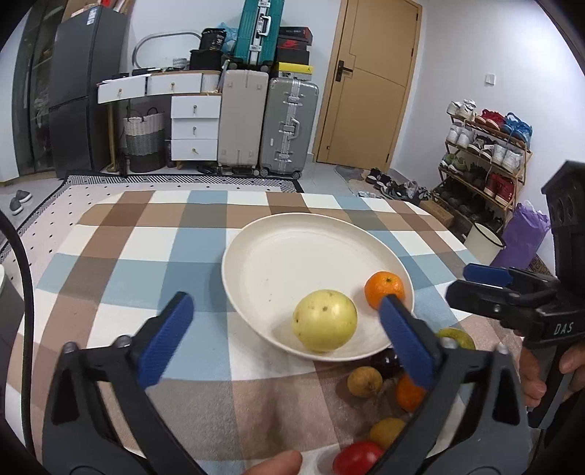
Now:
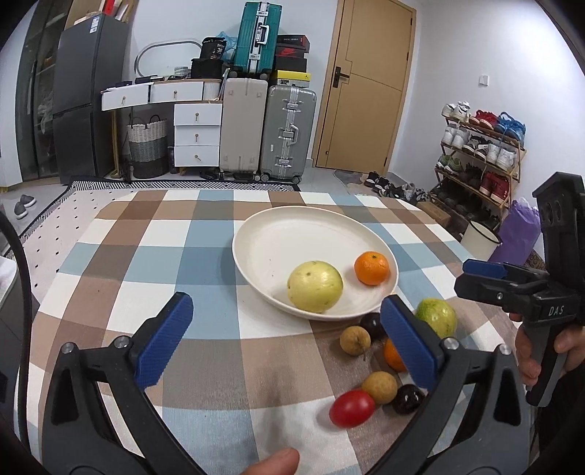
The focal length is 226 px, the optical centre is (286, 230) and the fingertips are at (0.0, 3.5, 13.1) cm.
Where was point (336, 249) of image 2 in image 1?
[344, 265]
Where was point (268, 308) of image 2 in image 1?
[265, 343]
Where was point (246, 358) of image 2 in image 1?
[239, 403]
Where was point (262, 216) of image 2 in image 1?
[259, 226]
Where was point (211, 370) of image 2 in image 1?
[198, 417]
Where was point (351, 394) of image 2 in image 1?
[358, 446]
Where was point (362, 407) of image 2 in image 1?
[370, 460]
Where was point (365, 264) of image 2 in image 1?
[378, 289]
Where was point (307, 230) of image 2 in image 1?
[311, 242]
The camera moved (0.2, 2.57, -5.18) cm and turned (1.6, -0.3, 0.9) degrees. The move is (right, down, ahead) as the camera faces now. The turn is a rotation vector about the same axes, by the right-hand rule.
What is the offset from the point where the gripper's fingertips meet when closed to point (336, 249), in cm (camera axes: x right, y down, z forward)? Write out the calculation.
In image 1: (344, 265)
Lens distortion: small
Corrected for the turn = (344, 265) rotated by (-1.6, 0.3, -0.9) degrees = (346, 271)
Disparity in y = 271 - 249 = 22 px
Pixels from centre = 271 - 230 = 41 px
Depth = (focal length · move down - pixels from centre · move ahead) / disparity = (226 · 2.57 - 41 · (-5.18)) / 22 = (580.82 - (-212.38)) / 22 = 793.2 / 22 = 36.1 cm
Right of the camera ≈ 8.2 cm
Down from the camera ≈ 3.1 cm
Offset = (right, down, depth) - fingertips = (8.2, 3.1, 36.1) - (0.0, 3.5, 13.1) = (8.2, -0.4, 23.0) cm
If I closed now, would that point be between the fingertips? no
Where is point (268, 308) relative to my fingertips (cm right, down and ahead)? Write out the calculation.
In image 1: (265, 343)
Lens distortion: too large to triangulate
Depth by eye ≈ 25.3 cm
Right of the camera ≈ -2.1 cm
Down from the camera ≈ 9.3 cm
Offset = (right, down, depth) - fingertips = (-2.1, 9.3, 25.3) - (0.0, 3.5, 13.1) = (-2.1, 5.8, 12.2) cm
If I closed now, would that point be between the fingertips? no
